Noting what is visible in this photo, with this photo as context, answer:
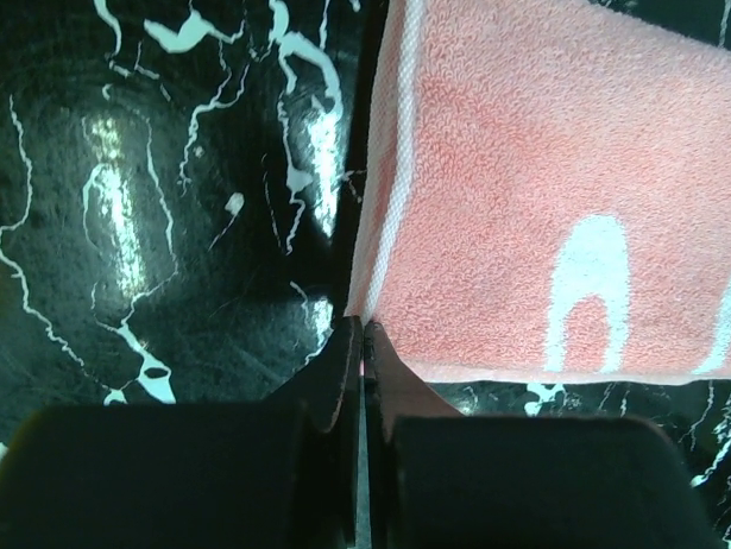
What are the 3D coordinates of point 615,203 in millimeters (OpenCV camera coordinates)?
(90, -25, 165)

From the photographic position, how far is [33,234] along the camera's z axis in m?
0.133

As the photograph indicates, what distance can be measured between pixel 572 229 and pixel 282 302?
0.106 meters

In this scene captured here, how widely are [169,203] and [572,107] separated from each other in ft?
0.433

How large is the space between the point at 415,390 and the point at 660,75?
14.3 centimetres

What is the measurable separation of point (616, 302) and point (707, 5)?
10.8 cm

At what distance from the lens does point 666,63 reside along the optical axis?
0.154m

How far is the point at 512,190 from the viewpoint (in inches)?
6.09

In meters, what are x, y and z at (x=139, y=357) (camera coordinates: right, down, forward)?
(-0.076, 0.028, 0.155)

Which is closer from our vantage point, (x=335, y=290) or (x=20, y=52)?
(x=20, y=52)

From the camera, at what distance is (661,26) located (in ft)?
0.516

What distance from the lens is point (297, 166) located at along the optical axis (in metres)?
0.145

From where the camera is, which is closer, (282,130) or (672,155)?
(282,130)

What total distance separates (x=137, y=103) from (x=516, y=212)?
0.121 m

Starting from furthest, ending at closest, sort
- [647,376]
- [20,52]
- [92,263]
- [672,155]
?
[647,376] > [672,155] > [92,263] > [20,52]

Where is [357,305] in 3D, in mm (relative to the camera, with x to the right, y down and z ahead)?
(-3, 10, 152)

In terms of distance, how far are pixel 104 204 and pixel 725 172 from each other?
216 millimetres

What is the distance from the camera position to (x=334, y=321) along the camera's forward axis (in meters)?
0.169

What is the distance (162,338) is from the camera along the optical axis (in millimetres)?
155

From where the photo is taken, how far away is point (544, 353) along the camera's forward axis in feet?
0.578

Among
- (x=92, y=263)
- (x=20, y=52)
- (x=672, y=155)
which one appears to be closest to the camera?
(x=20, y=52)

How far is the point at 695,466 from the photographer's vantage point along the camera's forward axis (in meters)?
0.268

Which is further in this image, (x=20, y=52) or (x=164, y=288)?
(x=164, y=288)
